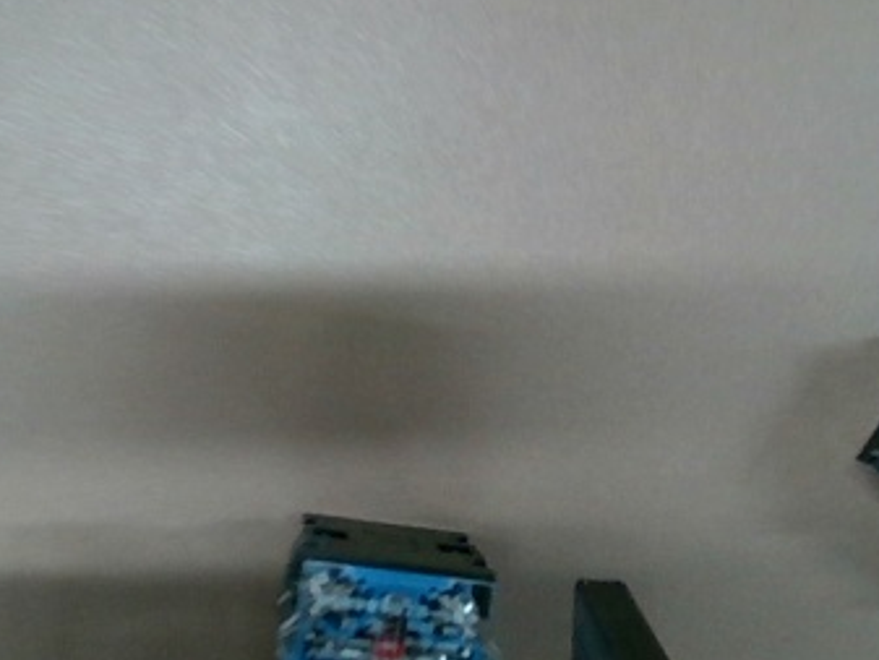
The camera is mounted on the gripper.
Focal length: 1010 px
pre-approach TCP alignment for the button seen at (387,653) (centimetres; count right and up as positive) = 2, -1
